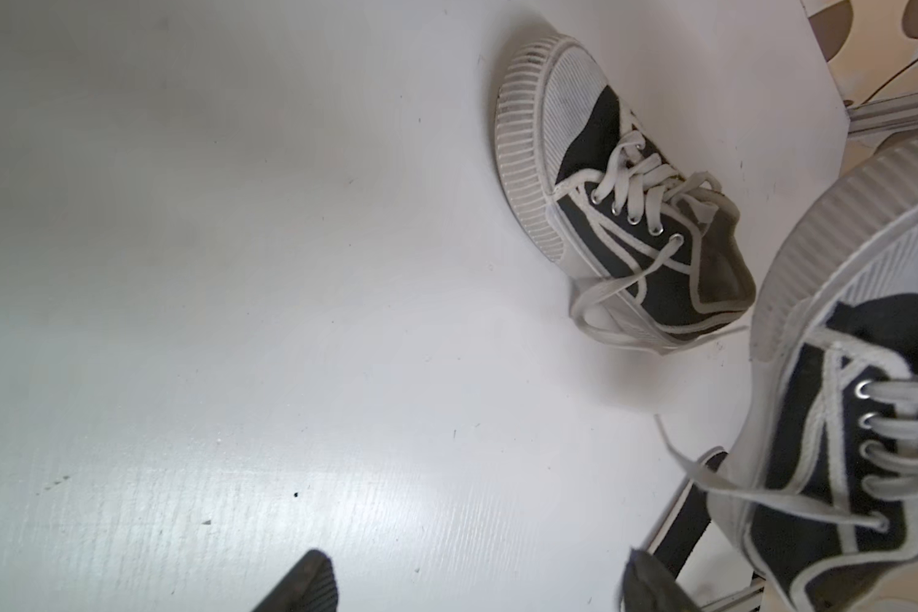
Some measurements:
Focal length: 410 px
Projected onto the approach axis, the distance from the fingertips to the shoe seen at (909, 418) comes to 8.8cm.
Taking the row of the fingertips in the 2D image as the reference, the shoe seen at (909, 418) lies above it.
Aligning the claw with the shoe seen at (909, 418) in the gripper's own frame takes 19.4cm to the right and 2.5cm down.
